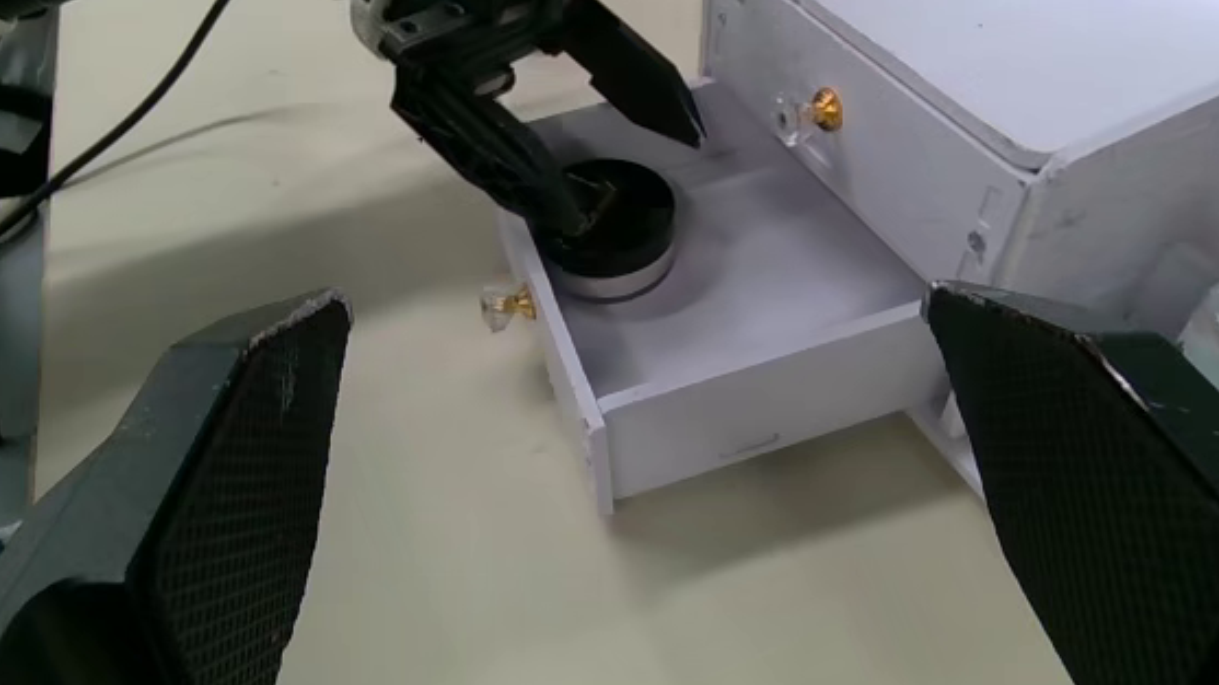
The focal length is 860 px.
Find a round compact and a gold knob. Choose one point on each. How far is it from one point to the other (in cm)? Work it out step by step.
Round compact: at (618, 259), depth ≈ 31.1 cm
Gold knob: at (502, 307), depth ≈ 31.4 cm
Gap in the image plane ≈ 4.5 cm
Depth gap = 31.4 − 31.1 = 0.3 cm
Total distance = √(gap in the image plane² + depth gap²) = √(4.5² + 0.3²) = 4.5 cm
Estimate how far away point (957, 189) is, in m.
0.232
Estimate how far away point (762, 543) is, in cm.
26.9
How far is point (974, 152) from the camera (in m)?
0.223
